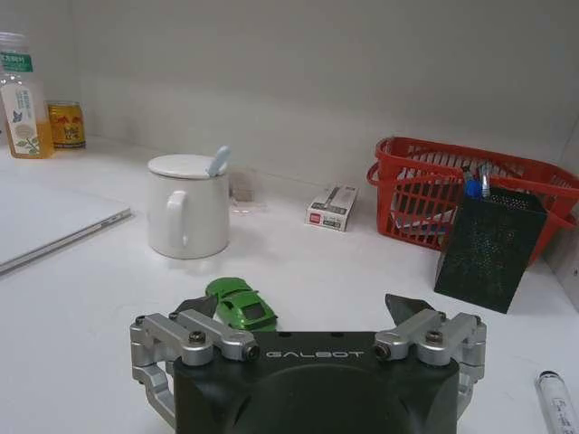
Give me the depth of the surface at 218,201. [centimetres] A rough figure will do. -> It's 37 cm away.
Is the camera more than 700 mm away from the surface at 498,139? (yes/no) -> No.
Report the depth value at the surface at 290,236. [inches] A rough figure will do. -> Somewhere near 18 in.
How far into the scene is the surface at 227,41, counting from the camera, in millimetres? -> Roughly 633 mm from the viewpoint.
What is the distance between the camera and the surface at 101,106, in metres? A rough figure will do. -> Roughly 0.79 m from the viewpoint.
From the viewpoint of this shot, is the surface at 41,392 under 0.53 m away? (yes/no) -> Yes.
